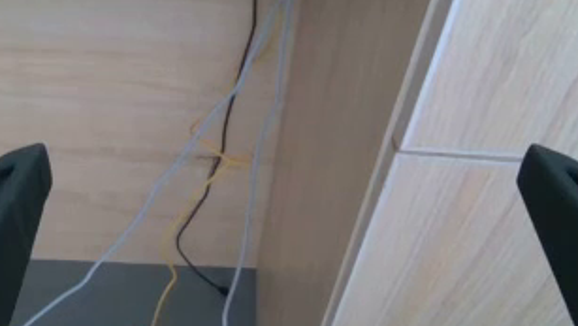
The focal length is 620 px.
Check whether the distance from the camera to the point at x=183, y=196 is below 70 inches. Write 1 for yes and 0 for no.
1
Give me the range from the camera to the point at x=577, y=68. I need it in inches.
15.3 inches
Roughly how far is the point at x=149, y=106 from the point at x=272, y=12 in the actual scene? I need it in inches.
10.6 inches
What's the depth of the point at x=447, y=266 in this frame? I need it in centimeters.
52.2 centimeters
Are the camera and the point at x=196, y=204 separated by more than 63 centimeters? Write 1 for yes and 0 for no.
1
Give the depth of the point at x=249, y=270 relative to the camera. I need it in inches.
53.5 inches
